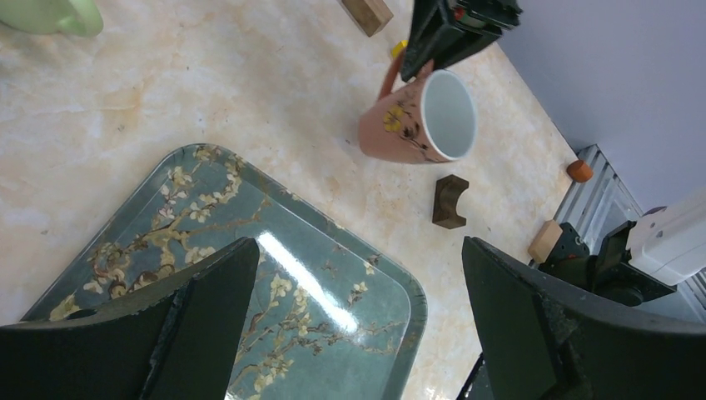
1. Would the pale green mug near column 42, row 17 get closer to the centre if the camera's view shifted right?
no
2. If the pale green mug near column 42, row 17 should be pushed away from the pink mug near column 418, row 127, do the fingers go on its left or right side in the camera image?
right
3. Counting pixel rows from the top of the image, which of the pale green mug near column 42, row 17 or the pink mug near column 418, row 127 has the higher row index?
the pink mug
